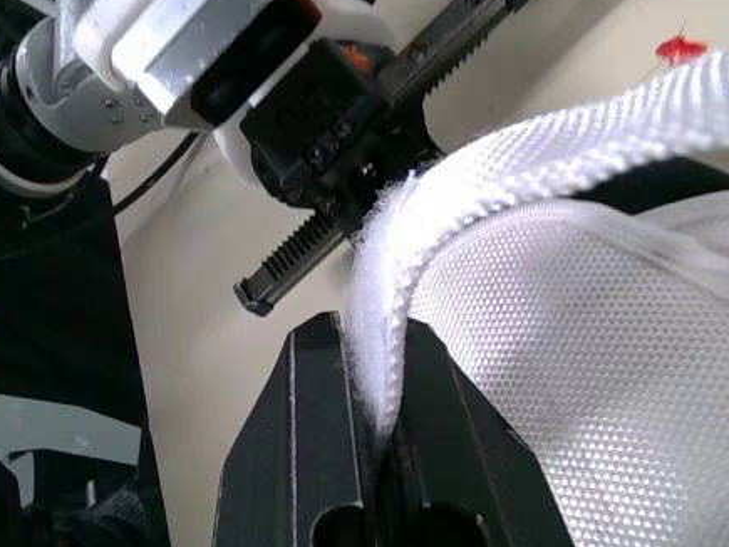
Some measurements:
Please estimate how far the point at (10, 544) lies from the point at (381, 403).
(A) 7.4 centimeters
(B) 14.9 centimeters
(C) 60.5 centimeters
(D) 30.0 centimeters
(D) 30.0 centimeters
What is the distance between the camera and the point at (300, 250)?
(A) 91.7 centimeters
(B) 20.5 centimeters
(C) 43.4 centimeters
(B) 20.5 centimeters
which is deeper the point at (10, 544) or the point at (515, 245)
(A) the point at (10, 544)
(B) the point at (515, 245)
(A) the point at (10, 544)
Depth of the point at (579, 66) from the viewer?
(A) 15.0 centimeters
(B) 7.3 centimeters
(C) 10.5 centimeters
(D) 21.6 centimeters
(D) 21.6 centimeters
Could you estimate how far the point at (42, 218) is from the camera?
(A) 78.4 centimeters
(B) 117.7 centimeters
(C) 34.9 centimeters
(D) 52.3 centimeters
(C) 34.9 centimeters
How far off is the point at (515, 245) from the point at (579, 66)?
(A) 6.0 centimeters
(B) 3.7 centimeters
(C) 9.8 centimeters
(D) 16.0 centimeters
(C) 9.8 centimeters
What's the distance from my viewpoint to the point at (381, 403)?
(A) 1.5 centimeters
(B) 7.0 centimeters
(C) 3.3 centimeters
(B) 7.0 centimeters
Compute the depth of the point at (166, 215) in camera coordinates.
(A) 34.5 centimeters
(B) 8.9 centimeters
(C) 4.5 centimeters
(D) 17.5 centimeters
(A) 34.5 centimeters
